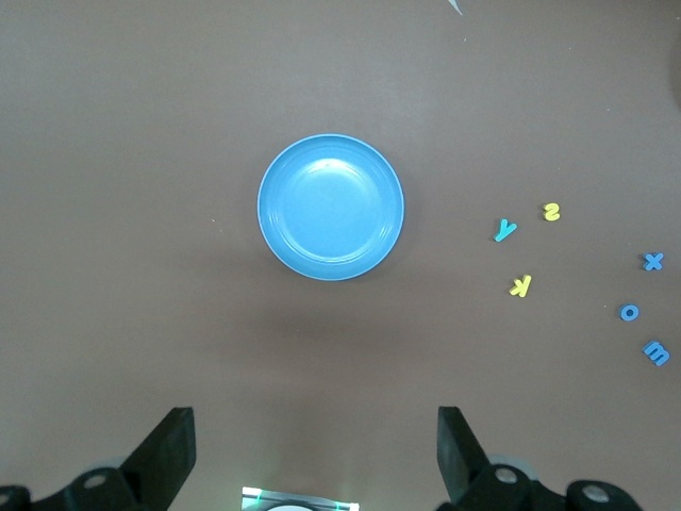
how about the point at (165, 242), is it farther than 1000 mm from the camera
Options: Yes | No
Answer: No
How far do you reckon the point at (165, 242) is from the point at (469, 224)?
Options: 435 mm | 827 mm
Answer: 435 mm
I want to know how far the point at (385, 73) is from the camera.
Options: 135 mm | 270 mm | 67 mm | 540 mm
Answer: 540 mm
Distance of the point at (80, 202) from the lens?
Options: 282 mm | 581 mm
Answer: 581 mm
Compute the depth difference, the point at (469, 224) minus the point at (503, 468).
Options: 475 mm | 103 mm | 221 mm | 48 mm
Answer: 475 mm
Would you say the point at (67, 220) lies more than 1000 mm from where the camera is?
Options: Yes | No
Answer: No
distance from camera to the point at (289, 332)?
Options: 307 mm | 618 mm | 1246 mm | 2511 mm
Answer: 618 mm
